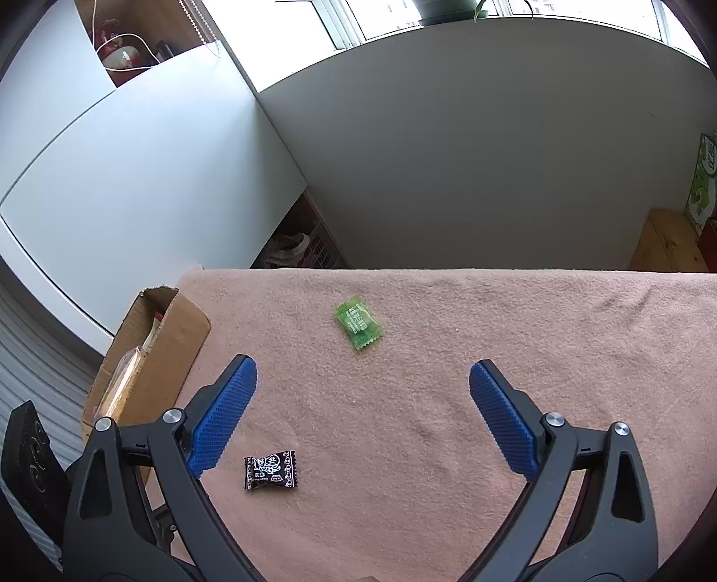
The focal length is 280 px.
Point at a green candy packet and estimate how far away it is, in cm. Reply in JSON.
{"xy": [362, 328], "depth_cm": 21.7}
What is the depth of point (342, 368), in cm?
20.6
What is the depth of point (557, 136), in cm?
40.2
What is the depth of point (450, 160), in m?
0.562
